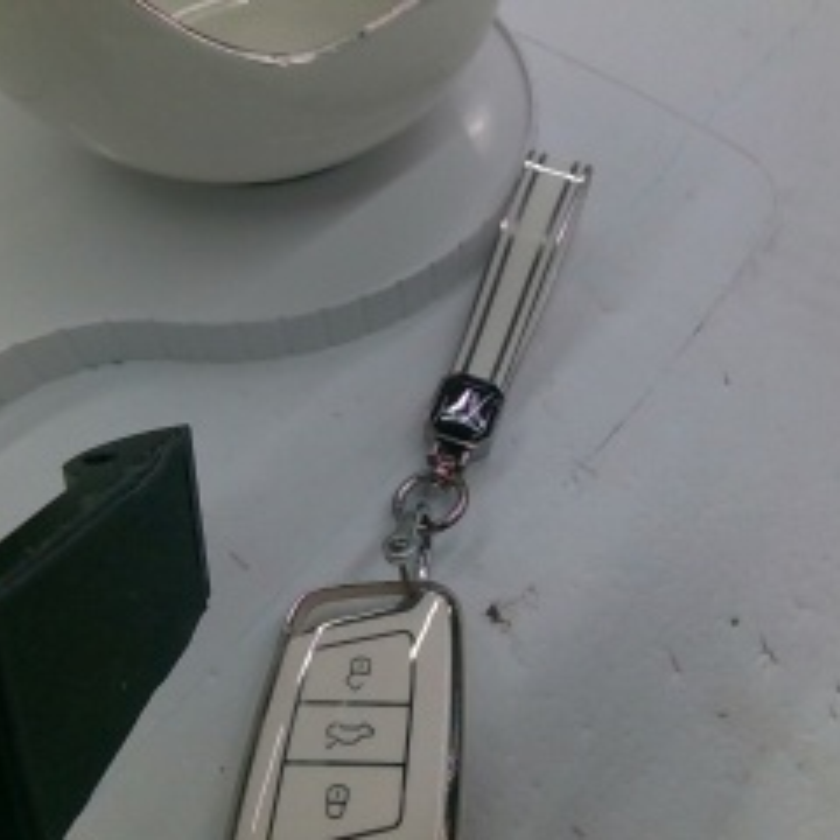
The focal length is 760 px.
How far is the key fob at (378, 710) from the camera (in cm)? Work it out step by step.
Real size ≈ 3.5 cm
Opposite edges: (264, 710), (460, 710)
Apparent size = 460 - 264 = 196 px
Distance = focal length × real size / apparent size = 760 × 3.5 / 196 = 13.6 cm
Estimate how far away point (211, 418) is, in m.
0.182
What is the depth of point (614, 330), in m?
0.201
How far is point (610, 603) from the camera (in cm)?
16.4
